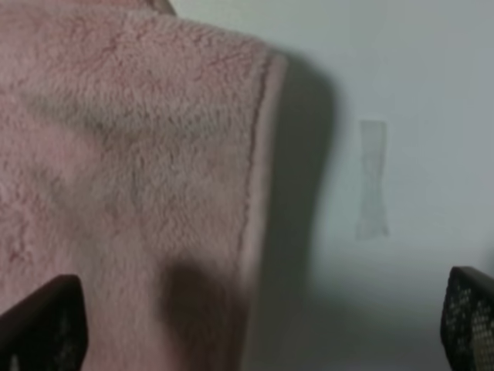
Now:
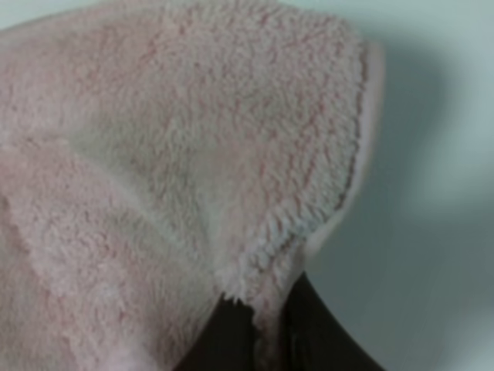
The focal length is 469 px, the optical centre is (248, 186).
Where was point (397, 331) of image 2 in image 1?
out of view
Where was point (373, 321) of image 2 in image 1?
out of view
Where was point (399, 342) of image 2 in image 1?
out of view
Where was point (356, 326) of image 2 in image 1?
out of view
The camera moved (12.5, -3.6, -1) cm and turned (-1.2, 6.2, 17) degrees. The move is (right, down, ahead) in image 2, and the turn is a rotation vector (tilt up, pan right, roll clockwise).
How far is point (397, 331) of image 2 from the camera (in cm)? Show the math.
Same point in image 1: out of view, so can't triangulate
Depth by eye ≈ 19.1 cm
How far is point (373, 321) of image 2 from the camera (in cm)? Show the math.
Same point in image 1: out of view, so can't triangulate
Depth by eye ≈ 19.0 cm
